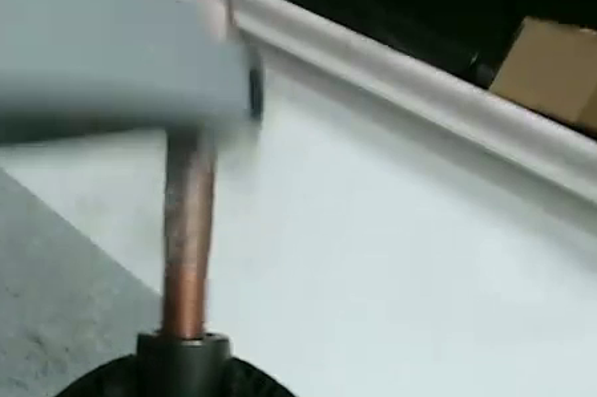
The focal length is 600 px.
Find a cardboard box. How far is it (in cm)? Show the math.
Position in the image: (561, 71)
Edge pixels: (554, 118), (580, 28)
Size in pixels = sqrt((580 - 554)**2 + (118 - 28)**2) = 94 px
Actual size ~ 5.3 cm
Distance from the camera = focal length * actual size / size in pixels = 600 * 5.3 / 94 = 33.8 cm
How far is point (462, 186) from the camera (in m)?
0.417
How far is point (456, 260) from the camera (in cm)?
42.0
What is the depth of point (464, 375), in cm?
41.9
